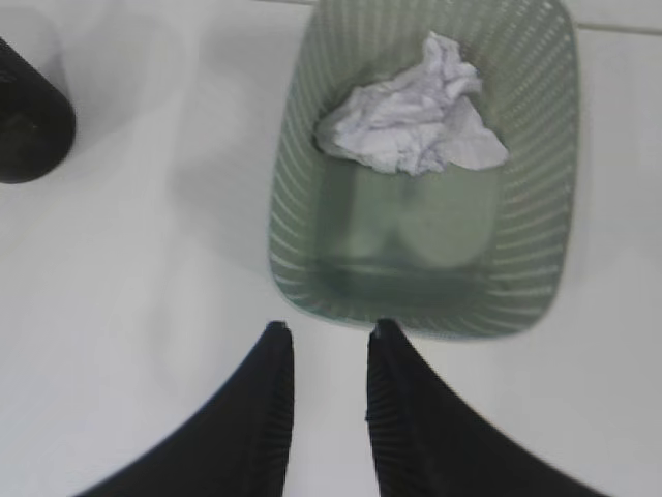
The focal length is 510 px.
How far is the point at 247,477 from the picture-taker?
2.45 inches

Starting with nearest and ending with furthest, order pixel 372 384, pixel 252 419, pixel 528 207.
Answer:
1. pixel 252 419
2. pixel 372 384
3. pixel 528 207

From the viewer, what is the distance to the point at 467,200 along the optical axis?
34.9 centimetres

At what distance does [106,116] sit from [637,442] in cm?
41.9

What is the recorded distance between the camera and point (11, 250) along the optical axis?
355 millimetres

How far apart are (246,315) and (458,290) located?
0.142m

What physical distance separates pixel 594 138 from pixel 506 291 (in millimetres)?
140

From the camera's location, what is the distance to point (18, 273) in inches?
13.82

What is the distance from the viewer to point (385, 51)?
1.172 feet

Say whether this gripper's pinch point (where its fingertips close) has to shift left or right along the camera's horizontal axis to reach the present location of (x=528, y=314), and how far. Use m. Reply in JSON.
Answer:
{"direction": "right", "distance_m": 0.101}

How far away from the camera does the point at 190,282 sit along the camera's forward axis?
0.346 metres

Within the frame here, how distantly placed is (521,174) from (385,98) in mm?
100

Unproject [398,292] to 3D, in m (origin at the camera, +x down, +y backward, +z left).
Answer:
(0.042, -0.337, -0.044)

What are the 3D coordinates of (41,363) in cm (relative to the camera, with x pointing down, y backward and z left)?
(8.9, -33.7, 19.2)

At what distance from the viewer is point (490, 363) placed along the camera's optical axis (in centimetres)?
32.9

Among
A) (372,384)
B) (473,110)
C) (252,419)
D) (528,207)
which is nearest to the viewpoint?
(252,419)

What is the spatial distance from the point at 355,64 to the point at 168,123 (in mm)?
143

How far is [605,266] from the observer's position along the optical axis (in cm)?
34.0

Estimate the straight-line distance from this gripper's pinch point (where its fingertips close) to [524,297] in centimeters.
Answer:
18.9

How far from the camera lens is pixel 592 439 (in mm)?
317

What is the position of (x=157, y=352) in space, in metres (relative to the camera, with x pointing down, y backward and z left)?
(0.081, -0.336, 0.115)

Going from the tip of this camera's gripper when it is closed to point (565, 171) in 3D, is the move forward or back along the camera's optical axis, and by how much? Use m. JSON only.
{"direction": "forward", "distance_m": 0.152}

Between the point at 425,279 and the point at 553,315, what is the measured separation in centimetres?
8.6

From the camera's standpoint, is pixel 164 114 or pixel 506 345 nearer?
pixel 506 345

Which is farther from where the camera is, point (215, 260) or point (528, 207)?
point (215, 260)

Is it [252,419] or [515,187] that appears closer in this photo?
[252,419]

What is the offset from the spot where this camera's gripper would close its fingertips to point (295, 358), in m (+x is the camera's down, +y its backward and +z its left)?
(0.059, -0.212, 0.023)
